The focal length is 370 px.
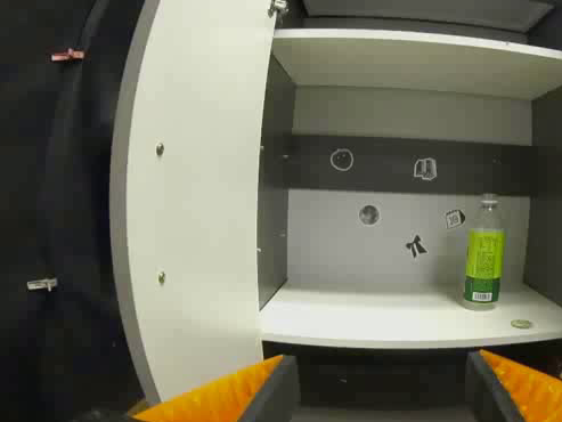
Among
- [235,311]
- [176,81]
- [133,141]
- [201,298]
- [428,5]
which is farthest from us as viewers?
[428,5]

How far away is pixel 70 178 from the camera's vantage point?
3.173 feet

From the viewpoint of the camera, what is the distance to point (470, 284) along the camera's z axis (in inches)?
20.81

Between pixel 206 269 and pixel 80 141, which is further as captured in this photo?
pixel 80 141

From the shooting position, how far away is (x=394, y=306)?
0.582 metres

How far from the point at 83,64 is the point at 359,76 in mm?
880

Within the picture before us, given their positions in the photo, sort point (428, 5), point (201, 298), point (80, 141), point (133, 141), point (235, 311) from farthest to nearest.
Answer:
point (80, 141) → point (428, 5) → point (235, 311) → point (201, 298) → point (133, 141)

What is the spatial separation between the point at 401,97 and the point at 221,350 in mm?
618

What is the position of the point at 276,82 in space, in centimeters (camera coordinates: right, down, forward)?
(-1.6, -23.6, 56.6)

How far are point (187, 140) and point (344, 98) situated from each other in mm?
509

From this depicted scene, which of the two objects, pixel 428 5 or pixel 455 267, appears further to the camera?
pixel 455 267

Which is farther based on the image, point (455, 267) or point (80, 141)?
point (80, 141)

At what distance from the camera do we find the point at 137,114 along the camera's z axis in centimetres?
21.9

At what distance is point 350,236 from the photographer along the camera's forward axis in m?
0.723

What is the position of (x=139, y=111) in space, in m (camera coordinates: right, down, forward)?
(-0.096, -0.070, 0.220)

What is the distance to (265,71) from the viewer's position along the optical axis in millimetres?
435

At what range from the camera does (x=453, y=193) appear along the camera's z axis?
2.182ft

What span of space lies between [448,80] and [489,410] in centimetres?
64.0

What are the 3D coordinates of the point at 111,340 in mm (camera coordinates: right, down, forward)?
(-572, 461, 1017)

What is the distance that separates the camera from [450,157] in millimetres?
661

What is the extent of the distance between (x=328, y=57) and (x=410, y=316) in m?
0.486

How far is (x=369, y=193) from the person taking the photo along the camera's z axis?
0.707 metres

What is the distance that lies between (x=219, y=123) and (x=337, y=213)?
43.7cm
